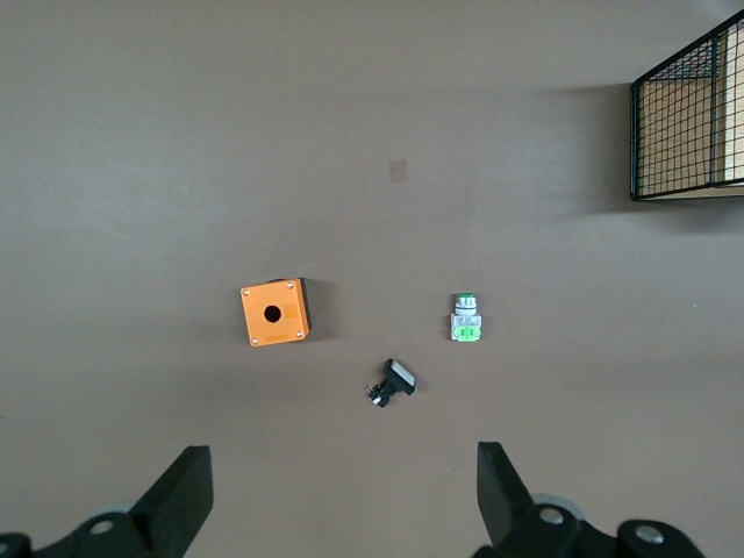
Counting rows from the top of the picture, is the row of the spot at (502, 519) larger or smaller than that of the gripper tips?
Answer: larger
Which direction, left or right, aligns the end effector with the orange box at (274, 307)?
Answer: left
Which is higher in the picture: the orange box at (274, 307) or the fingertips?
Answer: the orange box at (274, 307)
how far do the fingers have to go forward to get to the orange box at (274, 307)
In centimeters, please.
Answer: roughly 41.5 cm
